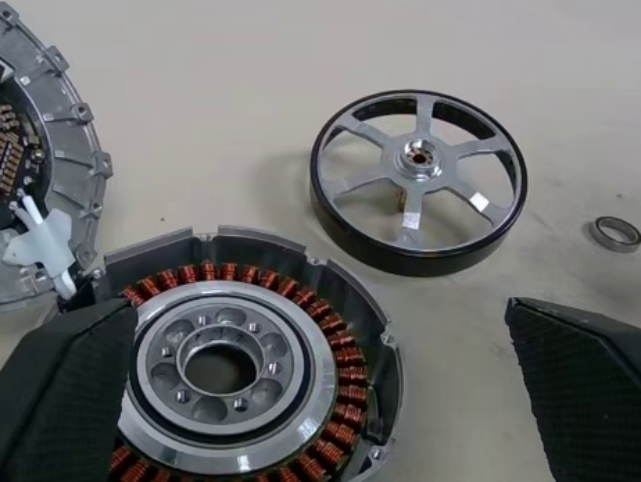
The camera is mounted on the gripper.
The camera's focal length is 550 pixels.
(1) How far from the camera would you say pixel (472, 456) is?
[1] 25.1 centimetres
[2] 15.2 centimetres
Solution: [2] 15.2 centimetres
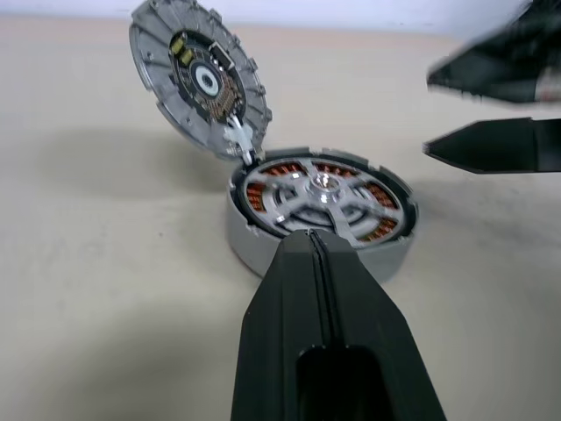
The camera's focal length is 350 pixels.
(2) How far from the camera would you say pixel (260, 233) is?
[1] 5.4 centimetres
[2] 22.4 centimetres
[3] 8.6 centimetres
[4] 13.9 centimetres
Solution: [4] 13.9 centimetres
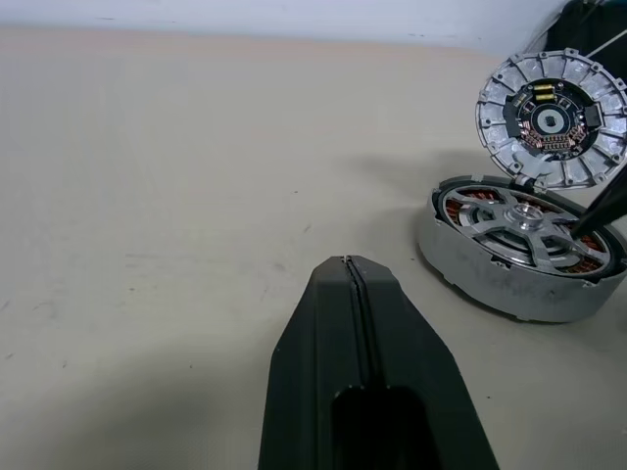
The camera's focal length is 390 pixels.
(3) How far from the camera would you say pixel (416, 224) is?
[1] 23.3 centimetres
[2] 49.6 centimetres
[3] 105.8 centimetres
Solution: [1] 23.3 centimetres
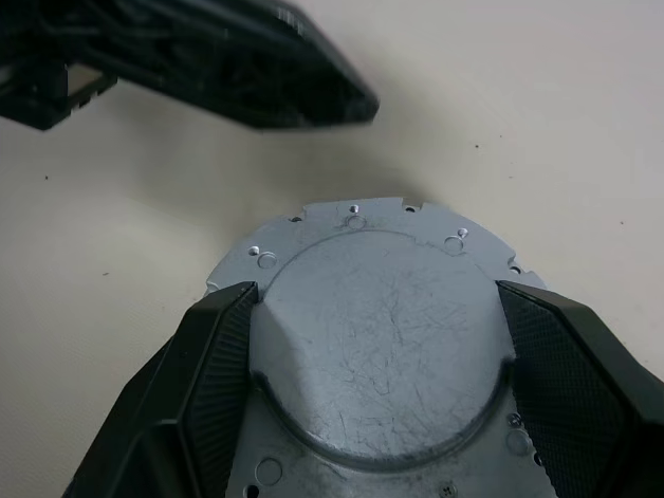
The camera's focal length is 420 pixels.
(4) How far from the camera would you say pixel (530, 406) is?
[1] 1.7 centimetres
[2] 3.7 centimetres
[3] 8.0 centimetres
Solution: [3] 8.0 centimetres
